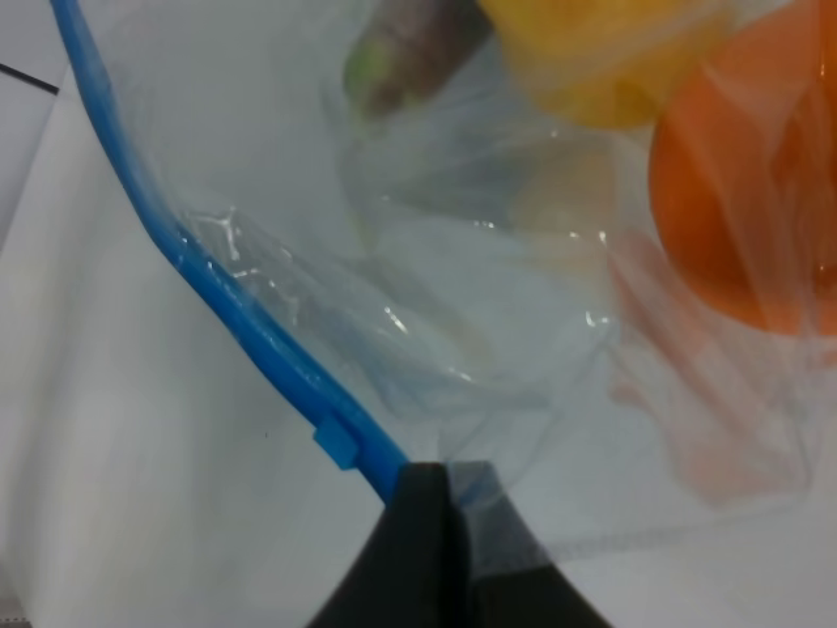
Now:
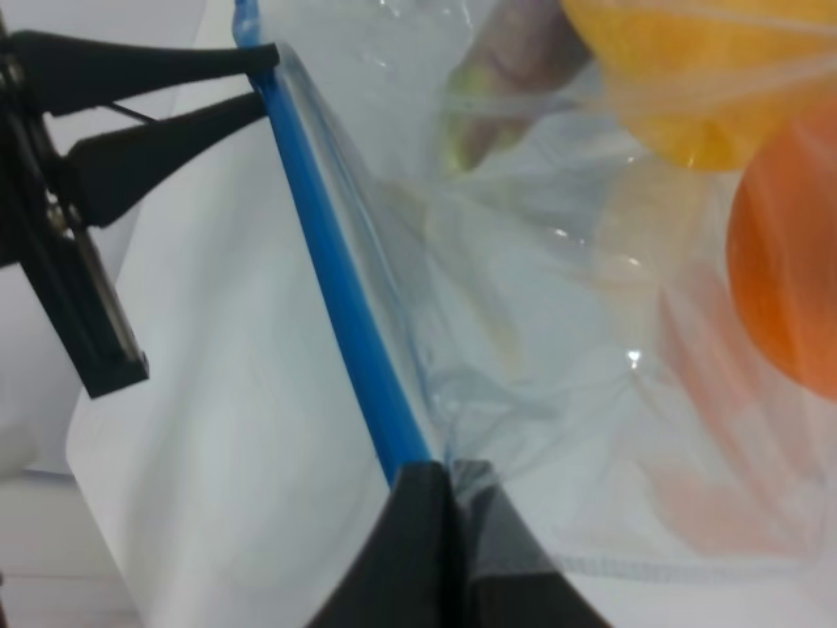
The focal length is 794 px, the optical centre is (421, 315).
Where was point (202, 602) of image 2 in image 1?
[86, 589]
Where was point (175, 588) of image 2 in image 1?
[58, 575]
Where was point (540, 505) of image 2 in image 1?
hidden
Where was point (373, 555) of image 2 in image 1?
on the gripper
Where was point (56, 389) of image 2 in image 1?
out of view
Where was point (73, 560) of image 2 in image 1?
out of view
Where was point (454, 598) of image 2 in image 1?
on the gripper
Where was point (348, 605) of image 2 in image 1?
on the gripper
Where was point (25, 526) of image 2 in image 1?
out of view
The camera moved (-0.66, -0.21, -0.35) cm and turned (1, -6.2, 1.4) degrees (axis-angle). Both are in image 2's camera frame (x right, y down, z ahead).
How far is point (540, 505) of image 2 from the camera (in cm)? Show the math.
Same point in image 1: hidden, so can't triangulate
Depth ≈ 29.4 cm
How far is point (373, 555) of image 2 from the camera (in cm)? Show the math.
Same point in image 1: it moves with the camera, so can't triangulate
Depth ≈ 9.0 cm
